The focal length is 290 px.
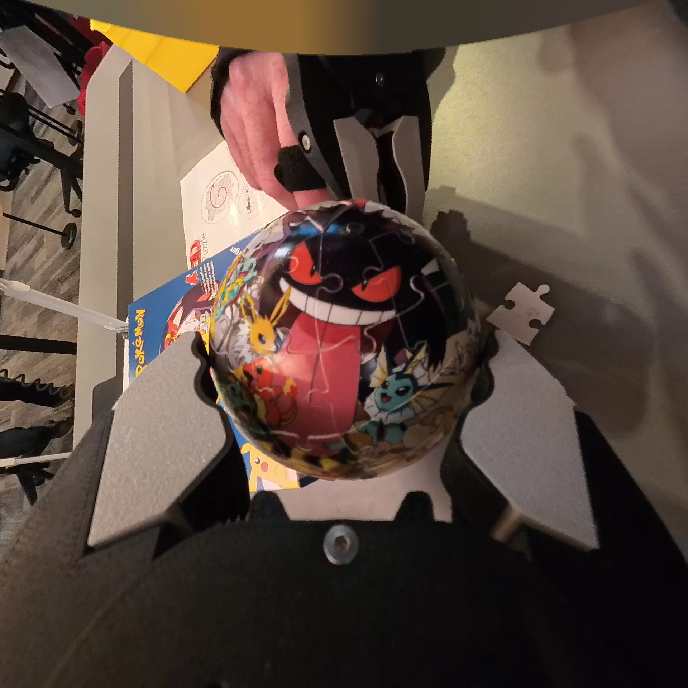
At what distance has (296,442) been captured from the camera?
0.096 meters

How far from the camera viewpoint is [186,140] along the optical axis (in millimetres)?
390

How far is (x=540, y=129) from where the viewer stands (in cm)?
18.0

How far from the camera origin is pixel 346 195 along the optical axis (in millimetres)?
144

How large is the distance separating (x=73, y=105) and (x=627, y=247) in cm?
450.9

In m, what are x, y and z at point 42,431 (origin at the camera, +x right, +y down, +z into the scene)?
(-1.810, 0.528, 1.733)

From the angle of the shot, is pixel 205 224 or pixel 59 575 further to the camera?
pixel 205 224

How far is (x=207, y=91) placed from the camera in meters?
0.379

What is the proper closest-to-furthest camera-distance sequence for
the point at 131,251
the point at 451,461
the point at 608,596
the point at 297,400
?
the point at 608,596, the point at 451,461, the point at 297,400, the point at 131,251

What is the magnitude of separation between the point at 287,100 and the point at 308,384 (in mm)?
129

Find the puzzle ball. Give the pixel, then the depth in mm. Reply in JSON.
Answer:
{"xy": [342, 345], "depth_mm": 87}

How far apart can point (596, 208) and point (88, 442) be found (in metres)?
0.243

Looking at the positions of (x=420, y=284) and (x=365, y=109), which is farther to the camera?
(x=365, y=109)

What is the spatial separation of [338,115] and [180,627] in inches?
6.92

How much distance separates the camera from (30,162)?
1.978 meters

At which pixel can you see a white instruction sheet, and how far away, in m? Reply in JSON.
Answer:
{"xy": [223, 193], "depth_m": 0.334}

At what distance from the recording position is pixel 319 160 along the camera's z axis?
0.136 meters

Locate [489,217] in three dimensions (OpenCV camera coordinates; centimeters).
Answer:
(9.5, -8.2, 18.8)

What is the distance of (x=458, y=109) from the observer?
0.208m

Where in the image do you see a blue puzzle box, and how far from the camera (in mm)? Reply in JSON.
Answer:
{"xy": [148, 335], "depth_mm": 278}
